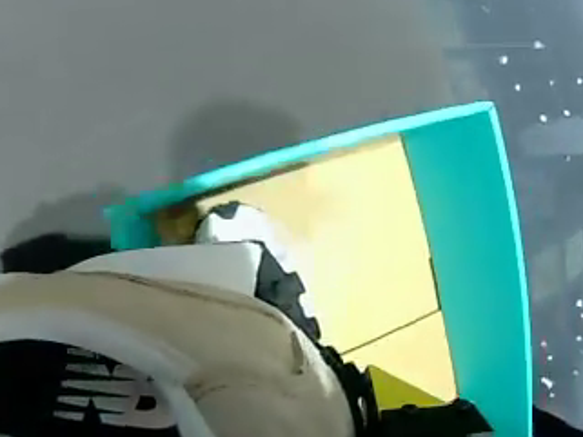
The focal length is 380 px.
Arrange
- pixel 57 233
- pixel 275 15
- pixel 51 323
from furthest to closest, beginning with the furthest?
1. pixel 275 15
2. pixel 57 233
3. pixel 51 323

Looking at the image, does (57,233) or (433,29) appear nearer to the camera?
(57,233)

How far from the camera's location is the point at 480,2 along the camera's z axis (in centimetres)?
43.2

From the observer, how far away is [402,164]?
15.85 inches

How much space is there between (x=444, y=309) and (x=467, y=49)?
1.091ft

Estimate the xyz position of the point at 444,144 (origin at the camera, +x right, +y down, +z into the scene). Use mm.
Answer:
(142, -72, 339)

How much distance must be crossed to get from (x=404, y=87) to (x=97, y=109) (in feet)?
1.081

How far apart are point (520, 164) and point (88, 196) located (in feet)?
1.836

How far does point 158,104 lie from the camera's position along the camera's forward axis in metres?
0.349

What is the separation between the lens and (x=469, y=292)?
363 mm

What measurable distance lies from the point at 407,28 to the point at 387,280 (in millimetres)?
299

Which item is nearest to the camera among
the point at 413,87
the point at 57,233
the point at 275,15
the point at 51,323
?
the point at 51,323

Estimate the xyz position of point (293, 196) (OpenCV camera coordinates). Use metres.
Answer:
(0.002, -0.022, 0.378)

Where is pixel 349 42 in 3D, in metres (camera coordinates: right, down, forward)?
(0.060, -0.195, 0.391)

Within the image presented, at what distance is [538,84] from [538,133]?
0.076 metres

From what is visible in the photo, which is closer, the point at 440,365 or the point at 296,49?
the point at 296,49

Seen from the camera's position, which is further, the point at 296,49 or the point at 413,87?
the point at 413,87

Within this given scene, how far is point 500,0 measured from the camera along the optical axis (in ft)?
1.450

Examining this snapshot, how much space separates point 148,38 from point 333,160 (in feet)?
0.755

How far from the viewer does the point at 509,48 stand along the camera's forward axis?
44.7cm

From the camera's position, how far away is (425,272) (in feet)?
1.369

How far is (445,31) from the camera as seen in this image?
42.0 centimetres

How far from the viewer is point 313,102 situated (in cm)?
38.5
